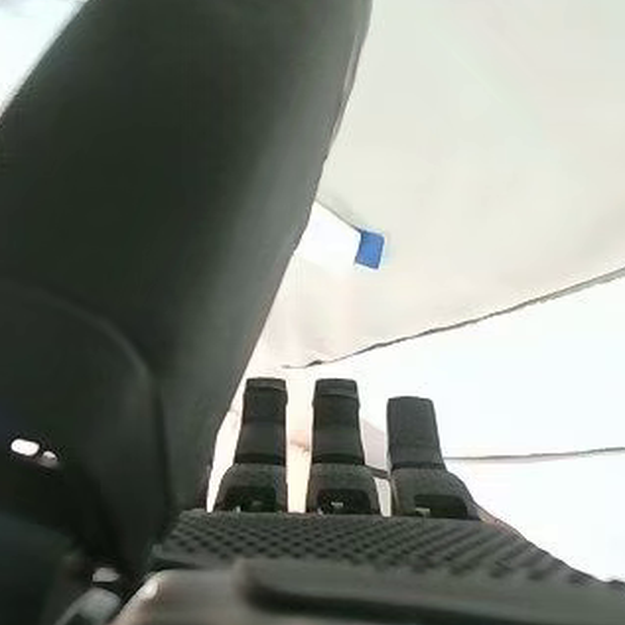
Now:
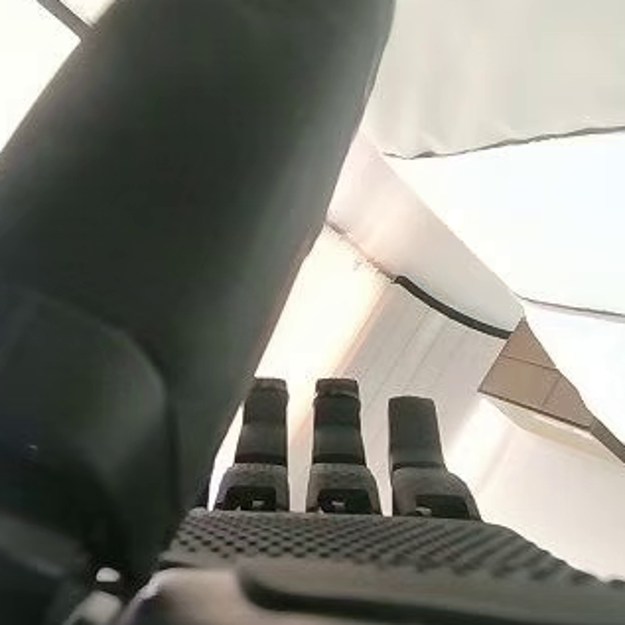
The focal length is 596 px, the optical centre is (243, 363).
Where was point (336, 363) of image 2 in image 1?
hidden
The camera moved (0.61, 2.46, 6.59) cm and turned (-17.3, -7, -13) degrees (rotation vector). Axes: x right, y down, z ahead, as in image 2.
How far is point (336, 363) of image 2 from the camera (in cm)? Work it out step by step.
In image 1: hidden, so can't triangulate
Estimated depth ≈ 336.8 cm
